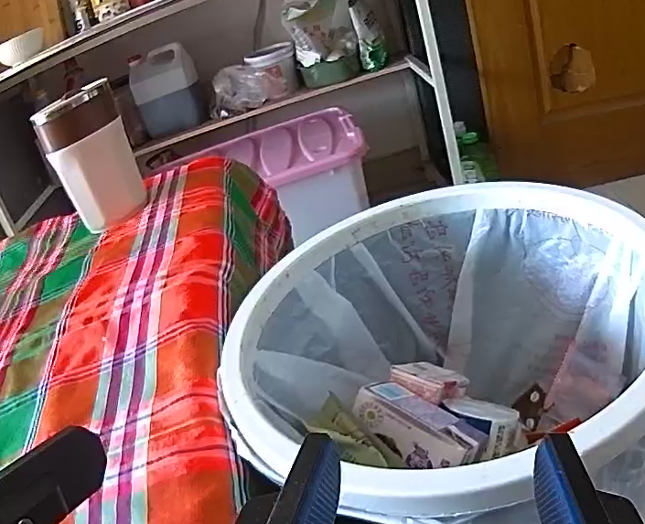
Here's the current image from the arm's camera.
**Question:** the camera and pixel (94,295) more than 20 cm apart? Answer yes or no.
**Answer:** Yes.

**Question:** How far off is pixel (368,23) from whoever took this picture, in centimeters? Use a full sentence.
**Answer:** The distance from the camera to pixel (368,23) is 126.5 cm.

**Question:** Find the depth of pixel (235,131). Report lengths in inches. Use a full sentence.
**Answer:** The camera is separated from pixel (235,131) by 55.5 in.

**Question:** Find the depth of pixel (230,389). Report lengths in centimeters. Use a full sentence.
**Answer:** In camera coordinates, pixel (230,389) has a depth of 26.3 cm.

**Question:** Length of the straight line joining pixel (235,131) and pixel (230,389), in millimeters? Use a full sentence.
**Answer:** The estimated distance from pixel (230,389) to pixel (235,131) is 1226 mm.

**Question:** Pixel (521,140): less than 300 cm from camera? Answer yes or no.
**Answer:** Yes.

